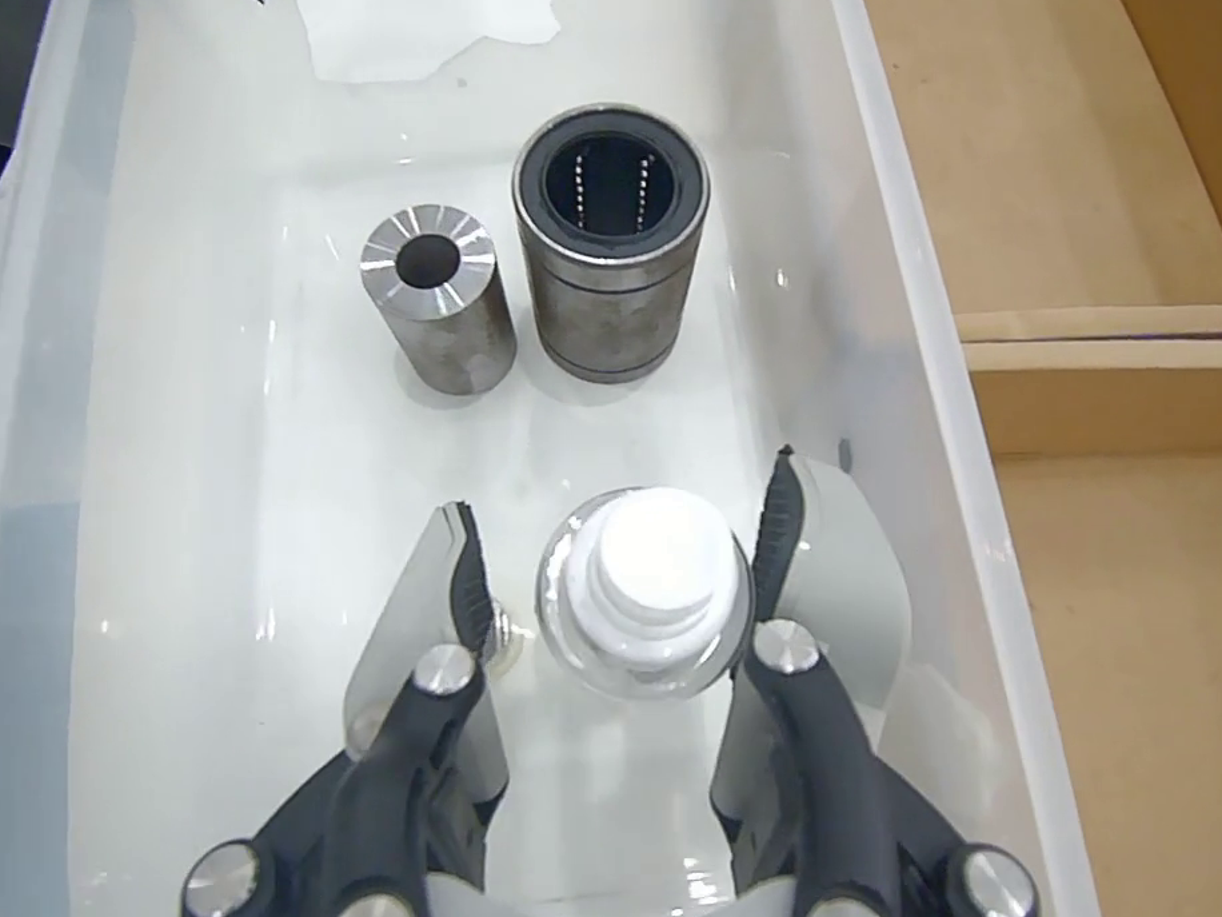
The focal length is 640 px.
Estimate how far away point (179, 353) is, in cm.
19.3
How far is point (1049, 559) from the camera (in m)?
0.213
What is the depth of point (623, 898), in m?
0.187
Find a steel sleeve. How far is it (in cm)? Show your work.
Position in the image: (439, 303)
Edges: (397, 212), (498, 382)
Span in the image = √((498 − 397)² + (382 − 212)²) = 198 px
Physical span ≈ 5.9 cm
Distance = focal length × physical span ÷ span in the image = 640 × 5.9 ÷ 198 = 19.1 cm
